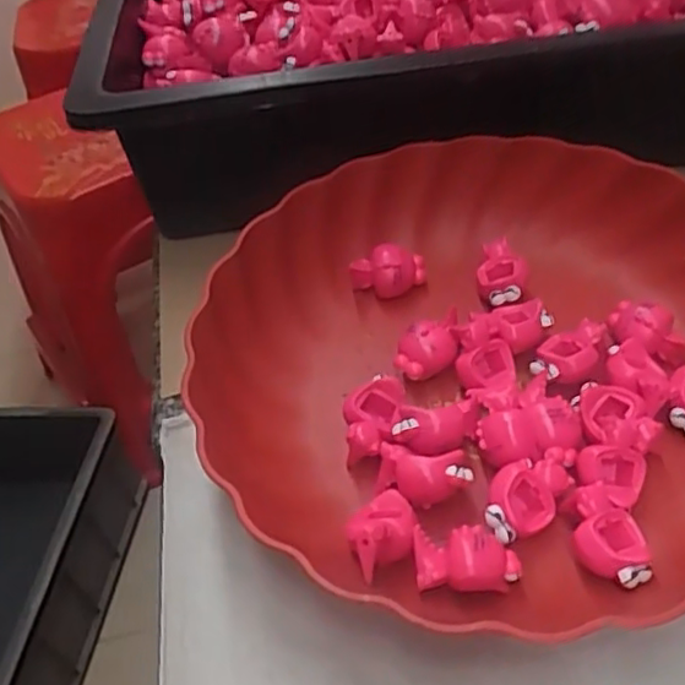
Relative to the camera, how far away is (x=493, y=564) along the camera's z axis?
0.846 ft

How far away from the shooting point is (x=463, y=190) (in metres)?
0.38

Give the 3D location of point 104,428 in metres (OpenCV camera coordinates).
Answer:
(-0.315, 0.113, 1.053)

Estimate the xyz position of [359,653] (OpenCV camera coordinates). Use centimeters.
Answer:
(0.6, 10.5, 26.1)

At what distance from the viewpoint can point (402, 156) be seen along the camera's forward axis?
1.246 ft

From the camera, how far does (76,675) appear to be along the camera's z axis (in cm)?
102.1

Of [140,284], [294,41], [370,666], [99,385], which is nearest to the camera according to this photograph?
[370,666]

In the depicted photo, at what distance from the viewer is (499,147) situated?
14.92 inches

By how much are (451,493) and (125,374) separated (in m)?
1.11

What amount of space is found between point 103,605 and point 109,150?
610mm

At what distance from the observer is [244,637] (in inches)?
10.62

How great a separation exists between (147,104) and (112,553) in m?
0.89

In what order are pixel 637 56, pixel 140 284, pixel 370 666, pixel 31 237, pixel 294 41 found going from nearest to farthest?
pixel 370 666 → pixel 637 56 → pixel 294 41 → pixel 31 237 → pixel 140 284

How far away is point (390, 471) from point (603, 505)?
8.1 cm

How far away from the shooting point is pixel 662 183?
0.35 m

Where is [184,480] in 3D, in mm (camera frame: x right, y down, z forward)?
(-64, 57, 323)

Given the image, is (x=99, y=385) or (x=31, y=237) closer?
(x=31, y=237)

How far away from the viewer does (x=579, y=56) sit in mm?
353

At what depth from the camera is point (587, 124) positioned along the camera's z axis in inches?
14.82

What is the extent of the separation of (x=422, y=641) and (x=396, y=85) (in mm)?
246

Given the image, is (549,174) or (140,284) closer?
(549,174)

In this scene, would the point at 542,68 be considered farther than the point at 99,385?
No

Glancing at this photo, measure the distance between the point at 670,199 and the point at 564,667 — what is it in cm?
21.6
